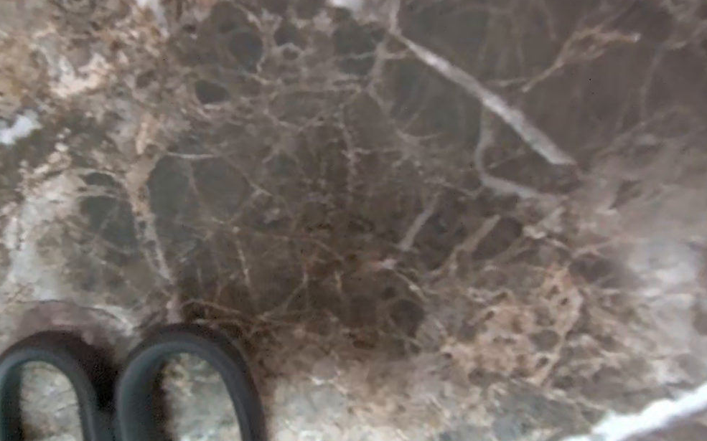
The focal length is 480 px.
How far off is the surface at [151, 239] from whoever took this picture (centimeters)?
Somewhere near 11.1 centimeters.

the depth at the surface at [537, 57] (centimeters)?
That's 11.0 centimeters.

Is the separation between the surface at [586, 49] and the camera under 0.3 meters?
yep

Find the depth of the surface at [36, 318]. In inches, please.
The depth is 4.4 inches.

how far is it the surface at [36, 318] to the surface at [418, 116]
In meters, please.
Around 0.105 meters, point to point.

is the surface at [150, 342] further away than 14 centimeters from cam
nope

